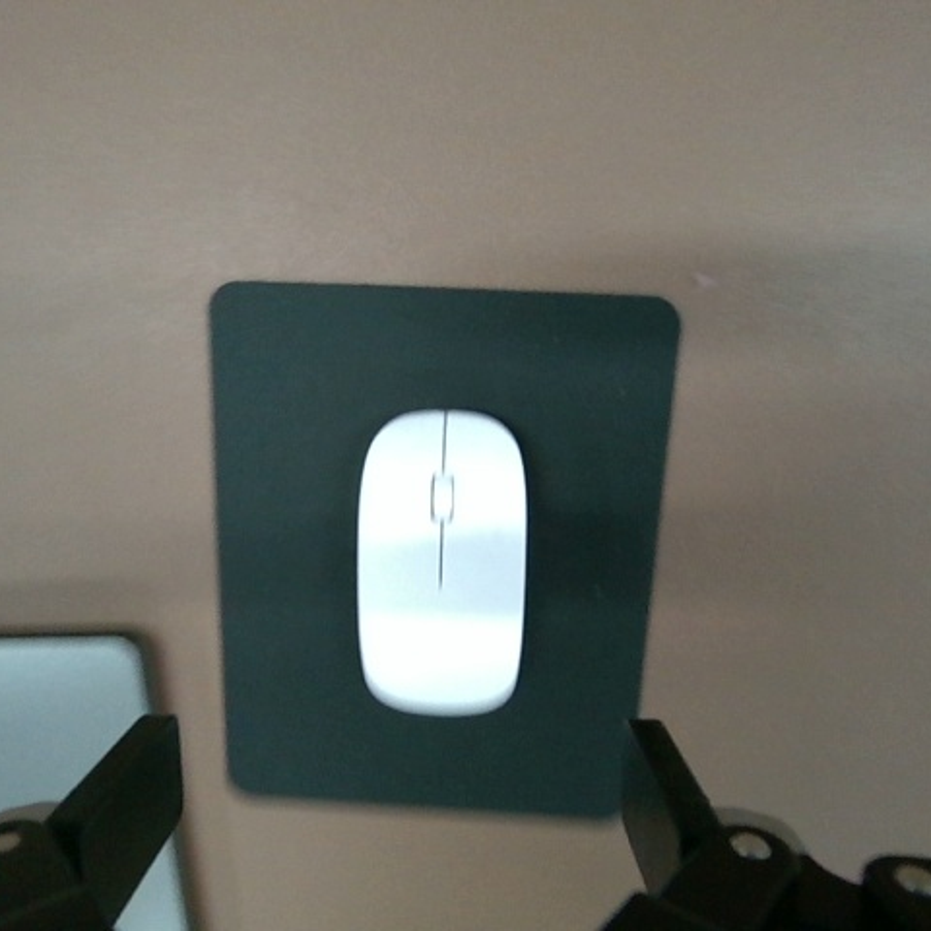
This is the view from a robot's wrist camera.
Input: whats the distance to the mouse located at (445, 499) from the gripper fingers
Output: roughly 109 millimetres
